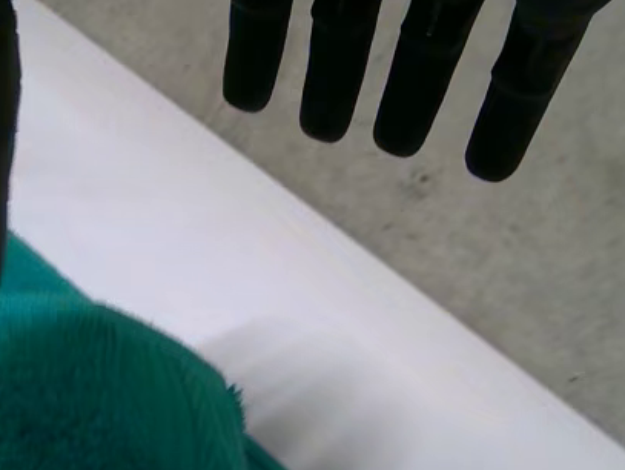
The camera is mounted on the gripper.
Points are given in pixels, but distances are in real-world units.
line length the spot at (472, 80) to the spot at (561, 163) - 9 centimetres.
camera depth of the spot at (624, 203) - 46 centimetres.
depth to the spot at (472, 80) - 50 centimetres.
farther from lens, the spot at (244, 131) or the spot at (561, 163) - The spot at (244, 131).
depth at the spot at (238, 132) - 59 centimetres.
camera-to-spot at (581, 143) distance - 47 centimetres.
